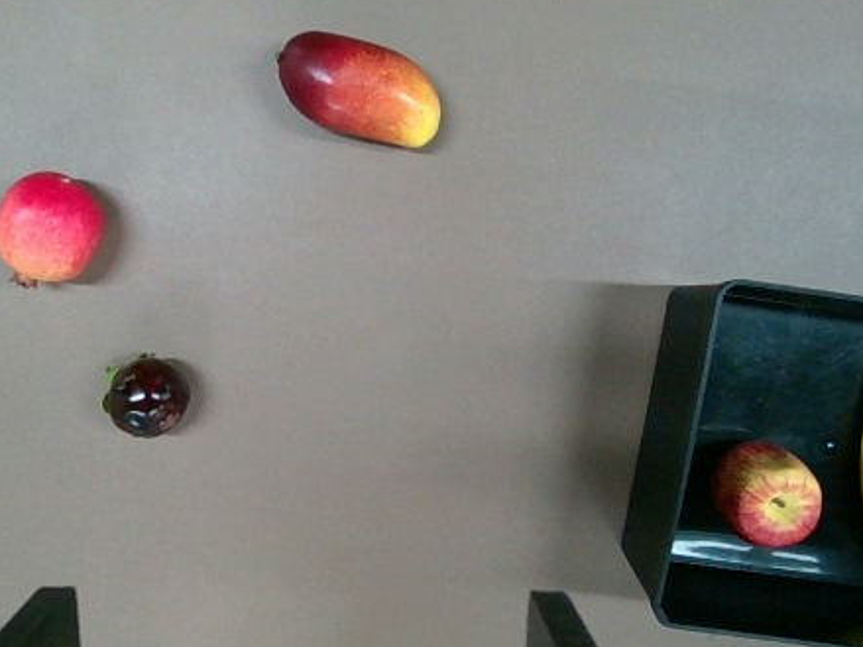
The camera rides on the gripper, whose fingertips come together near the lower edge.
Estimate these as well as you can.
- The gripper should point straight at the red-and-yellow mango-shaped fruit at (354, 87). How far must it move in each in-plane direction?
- Right 0.5 inches, up 8.0 inches.
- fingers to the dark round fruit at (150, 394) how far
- Around 16.6 inches.
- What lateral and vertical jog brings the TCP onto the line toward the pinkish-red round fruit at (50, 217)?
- Left 7.8 inches, up 4.6 inches.
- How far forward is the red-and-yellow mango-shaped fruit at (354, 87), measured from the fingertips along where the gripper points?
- Around 14.7 inches.
